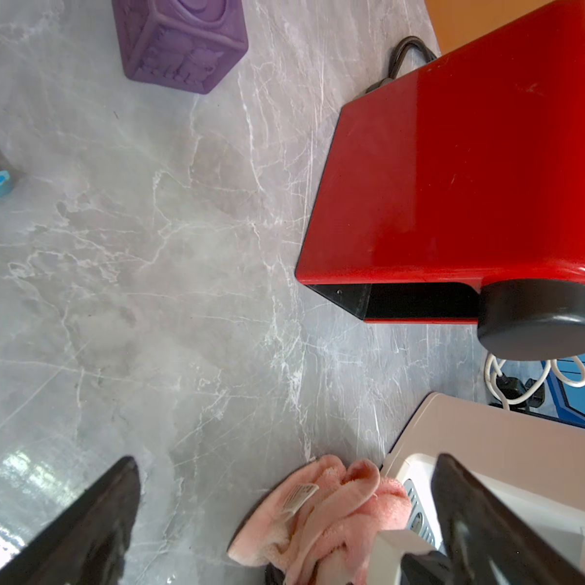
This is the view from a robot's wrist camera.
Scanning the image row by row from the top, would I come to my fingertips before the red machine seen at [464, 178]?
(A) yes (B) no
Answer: B
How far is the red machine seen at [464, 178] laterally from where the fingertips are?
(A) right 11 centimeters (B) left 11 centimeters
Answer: A
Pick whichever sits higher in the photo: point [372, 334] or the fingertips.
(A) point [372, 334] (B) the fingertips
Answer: A
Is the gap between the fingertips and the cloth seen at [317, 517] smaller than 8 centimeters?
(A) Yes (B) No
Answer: B
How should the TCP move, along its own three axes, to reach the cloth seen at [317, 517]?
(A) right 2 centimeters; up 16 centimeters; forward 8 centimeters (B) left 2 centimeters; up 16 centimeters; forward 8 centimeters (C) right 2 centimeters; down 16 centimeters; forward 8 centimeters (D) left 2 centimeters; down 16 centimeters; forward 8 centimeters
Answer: C
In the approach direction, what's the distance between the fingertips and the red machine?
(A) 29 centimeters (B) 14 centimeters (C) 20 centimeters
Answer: B
